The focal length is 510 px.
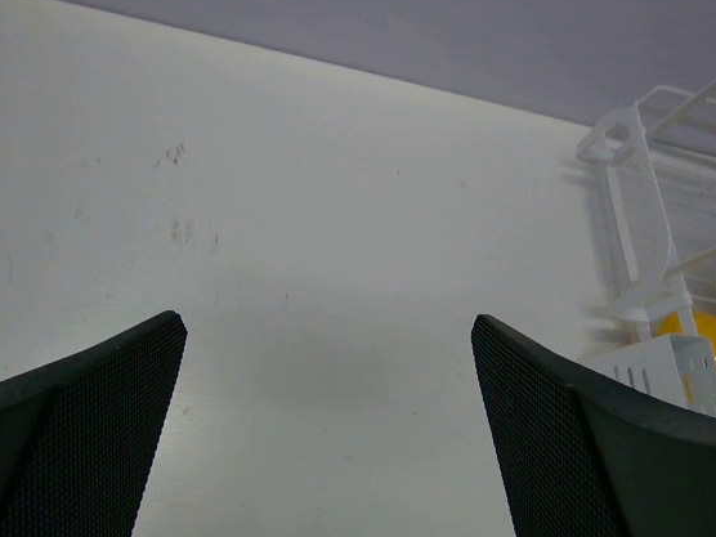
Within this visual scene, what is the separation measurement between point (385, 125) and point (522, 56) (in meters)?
0.19

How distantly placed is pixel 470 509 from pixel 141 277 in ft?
1.19

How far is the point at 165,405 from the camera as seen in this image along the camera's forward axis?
0.14 meters

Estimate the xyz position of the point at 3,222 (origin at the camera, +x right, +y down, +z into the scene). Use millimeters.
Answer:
(-307, -40, 423)

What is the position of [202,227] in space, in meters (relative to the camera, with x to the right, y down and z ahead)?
(-0.149, -0.040, 0.480)

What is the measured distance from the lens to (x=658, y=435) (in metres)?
0.06

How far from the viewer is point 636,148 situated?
0.57 m

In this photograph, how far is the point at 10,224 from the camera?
0.42 metres

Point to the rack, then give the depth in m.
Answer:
(657, 209), 0.528 m

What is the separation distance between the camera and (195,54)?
55.5 cm

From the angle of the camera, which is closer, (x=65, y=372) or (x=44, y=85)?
(x=65, y=372)

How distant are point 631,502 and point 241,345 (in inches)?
16.04

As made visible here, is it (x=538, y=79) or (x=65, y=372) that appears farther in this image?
(x=538, y=79)

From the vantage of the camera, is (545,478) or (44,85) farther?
(44,85)

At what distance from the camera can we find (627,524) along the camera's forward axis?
69 millimetres

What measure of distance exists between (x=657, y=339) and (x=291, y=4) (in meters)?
0.50

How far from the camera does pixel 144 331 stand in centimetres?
12.3

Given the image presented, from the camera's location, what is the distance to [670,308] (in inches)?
20.17
